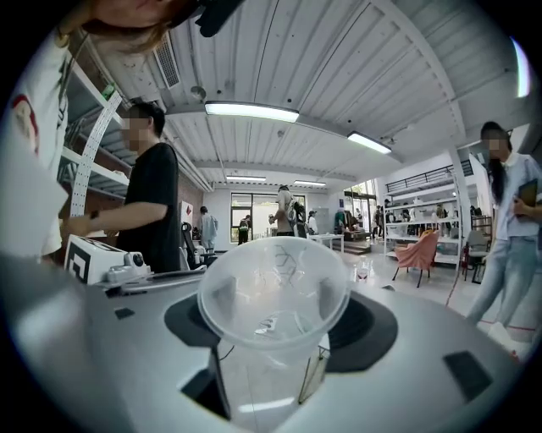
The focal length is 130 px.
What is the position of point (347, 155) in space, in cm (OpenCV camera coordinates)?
(192.9, -161.9, 298.4)

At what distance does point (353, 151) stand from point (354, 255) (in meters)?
3.20

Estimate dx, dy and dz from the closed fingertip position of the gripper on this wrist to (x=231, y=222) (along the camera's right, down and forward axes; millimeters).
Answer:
(-1743, 248, 4792)

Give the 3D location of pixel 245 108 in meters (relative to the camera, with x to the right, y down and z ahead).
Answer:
(-0.384, -1.340, 1.305)

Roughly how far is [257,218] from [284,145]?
305.8 centimetres

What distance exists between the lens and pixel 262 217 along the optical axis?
5.07 meters

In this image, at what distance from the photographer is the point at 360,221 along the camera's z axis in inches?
209.83

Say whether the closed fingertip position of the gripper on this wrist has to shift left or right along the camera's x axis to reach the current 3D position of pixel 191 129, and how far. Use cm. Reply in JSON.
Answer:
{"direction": "left", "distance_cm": 163.3}

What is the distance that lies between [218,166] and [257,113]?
2.38m

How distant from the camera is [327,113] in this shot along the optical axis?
5.703 feet

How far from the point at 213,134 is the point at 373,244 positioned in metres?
5.68

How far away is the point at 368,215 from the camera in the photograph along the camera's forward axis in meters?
5.30

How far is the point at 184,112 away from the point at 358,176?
5.44 m

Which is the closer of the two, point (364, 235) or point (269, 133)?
point (269, 133)

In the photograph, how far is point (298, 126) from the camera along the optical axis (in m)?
2.11

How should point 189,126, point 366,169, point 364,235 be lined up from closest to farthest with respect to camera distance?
point 189,126
point 366,169
point 364,235

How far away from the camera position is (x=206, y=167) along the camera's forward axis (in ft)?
10.70

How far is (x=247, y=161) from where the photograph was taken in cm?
343.4

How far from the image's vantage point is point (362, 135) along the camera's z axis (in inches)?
67.89

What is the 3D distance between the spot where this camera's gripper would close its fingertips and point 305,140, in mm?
3053

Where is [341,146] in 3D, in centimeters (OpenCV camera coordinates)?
(157.5, -164.3, 264.3)

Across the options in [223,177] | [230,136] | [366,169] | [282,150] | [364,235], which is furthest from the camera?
[364,235]

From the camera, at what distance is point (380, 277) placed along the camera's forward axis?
1.93 meters

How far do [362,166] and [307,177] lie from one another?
6.218 feet

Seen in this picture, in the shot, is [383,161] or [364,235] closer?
[383,161]

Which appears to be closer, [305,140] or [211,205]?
[305,140]

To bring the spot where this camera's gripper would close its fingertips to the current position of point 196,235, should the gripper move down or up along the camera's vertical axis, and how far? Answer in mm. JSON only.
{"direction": "down", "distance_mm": 477}
